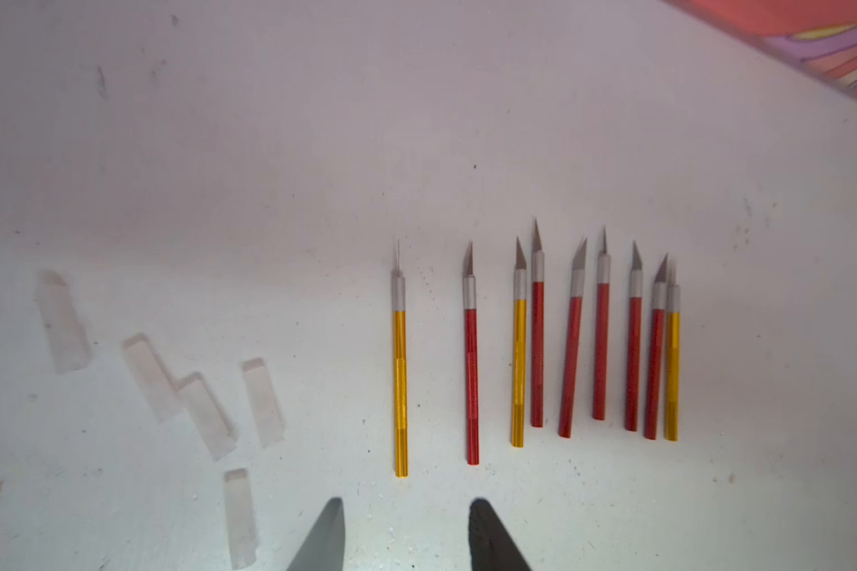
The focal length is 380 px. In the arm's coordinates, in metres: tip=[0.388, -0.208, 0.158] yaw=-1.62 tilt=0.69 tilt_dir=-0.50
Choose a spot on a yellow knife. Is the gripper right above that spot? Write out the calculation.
Yellow knife: at (400, 386)
Where the gripper would land: (328, 433)
Offset right in the picture ≈ 0.044 m
Offset up in the picture ≈ 0.025 m
Picture right, in the arm's axes = (cos(yaw), sin(yaw)) = (cos(-1.62), sin(-1.62)) = (-0.049, -0.999)
Picture up, in the arm's axes = (-sin(yaw), cos(yaw)) = (0.999, -0.049)
Move = offset right * picture right + offset up * picture up = 0.044 * (-0.049, -0.999) + 0.025 * (0.999, -0.049) = (0.023, -0.045) m
Target = tip + move = (0.388, -0.208) + (0.023, -0.045) = (0.411, -0.253) m
Distance to move = sqrt(0.023^2 + (-0.045)^2) = 0.051 m
Lined up (within 0.02 m)? 0.051 >= 0.02, so no
